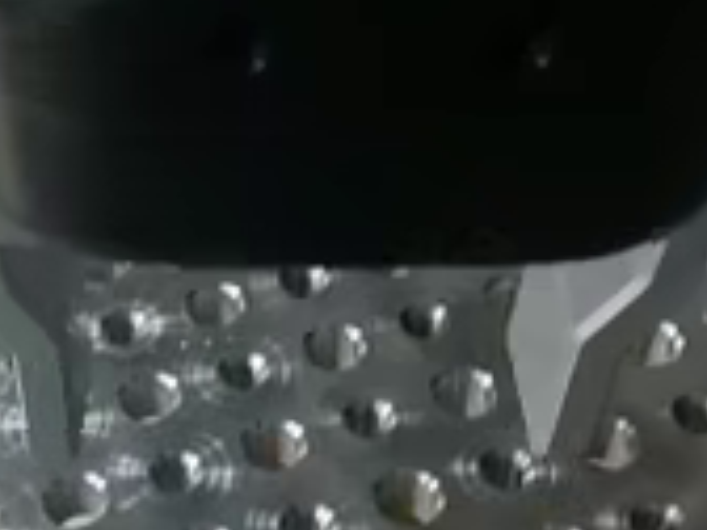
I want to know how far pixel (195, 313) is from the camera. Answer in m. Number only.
0.193
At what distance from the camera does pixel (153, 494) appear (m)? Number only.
0.169
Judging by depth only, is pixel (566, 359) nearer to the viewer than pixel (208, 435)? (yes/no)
Yes
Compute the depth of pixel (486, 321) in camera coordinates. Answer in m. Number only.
0.193
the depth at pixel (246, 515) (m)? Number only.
0.168
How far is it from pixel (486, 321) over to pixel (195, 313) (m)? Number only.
0.043
